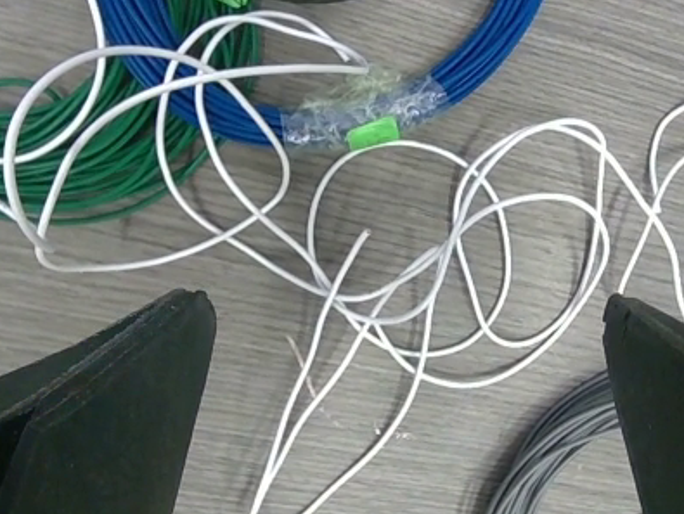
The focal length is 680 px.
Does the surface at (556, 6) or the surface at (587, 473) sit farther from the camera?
the surface at (587, 473)
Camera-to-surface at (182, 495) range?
231 millimetres
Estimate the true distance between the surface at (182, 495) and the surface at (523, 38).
184 millimetres
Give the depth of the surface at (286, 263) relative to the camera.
218 millimetres
